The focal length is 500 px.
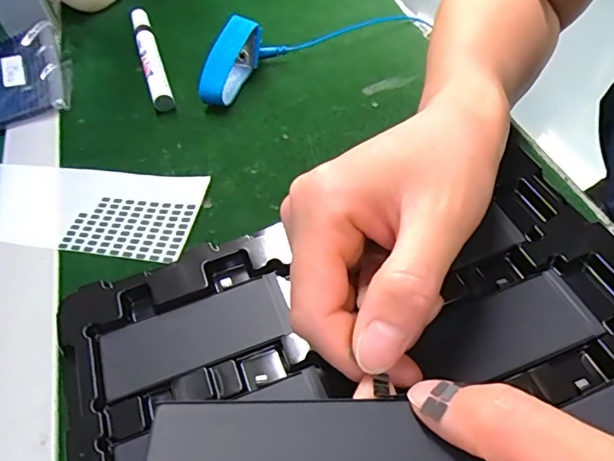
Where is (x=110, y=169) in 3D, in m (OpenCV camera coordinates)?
(-0.130, -0.041, 0.334)

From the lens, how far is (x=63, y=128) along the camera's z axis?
0.368 meters

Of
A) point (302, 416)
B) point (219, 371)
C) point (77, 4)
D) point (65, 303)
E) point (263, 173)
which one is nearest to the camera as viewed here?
point (302, 416)

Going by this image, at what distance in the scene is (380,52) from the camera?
39.7 centimetres

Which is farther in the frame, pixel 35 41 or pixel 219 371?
pixel 35 41

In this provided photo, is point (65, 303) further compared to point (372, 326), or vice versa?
point (65, 303)

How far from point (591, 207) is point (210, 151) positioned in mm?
234

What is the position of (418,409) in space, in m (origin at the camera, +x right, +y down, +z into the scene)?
(0.032, 0.052, 0.142)

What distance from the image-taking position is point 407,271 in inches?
6.14

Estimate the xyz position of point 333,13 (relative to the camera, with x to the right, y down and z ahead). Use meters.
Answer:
(0.024, -0.194, 0.453)

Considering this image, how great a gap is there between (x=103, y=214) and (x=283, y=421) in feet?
0.700

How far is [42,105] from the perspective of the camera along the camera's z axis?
0.376 m

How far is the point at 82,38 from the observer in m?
0.443

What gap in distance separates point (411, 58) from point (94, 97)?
0.803 ft

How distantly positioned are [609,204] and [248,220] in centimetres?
20.9

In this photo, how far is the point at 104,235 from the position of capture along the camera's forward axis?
298 mm

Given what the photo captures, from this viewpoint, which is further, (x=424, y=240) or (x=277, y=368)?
(x=277, y=368)

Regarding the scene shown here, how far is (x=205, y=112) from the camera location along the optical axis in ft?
1.197

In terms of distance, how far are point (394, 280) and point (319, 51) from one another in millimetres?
294

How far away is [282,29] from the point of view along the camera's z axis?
440 mm

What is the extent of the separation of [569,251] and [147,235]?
0.230 meters

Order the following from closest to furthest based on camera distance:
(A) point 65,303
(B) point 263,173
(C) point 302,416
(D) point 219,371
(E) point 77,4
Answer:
(C) point 302,416, (D) point 219,371, (A) point 65,303, (B) point 263,173, (E) point 77,4

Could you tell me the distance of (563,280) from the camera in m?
0.242
